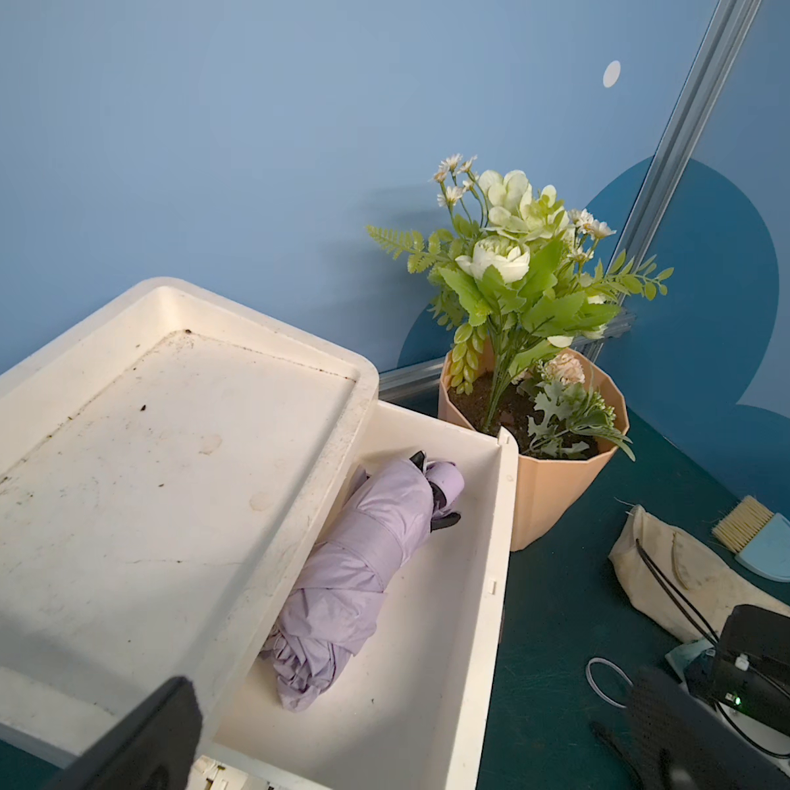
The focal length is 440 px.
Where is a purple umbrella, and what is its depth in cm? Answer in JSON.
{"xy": [356, 567], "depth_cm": 25.4}
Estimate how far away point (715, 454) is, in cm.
68.8
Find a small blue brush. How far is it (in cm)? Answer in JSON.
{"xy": [774, 548], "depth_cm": 58.8}
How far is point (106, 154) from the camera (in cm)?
35.2
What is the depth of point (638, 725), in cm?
9.4
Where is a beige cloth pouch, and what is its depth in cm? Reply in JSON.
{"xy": [672, 574], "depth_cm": 52.6}
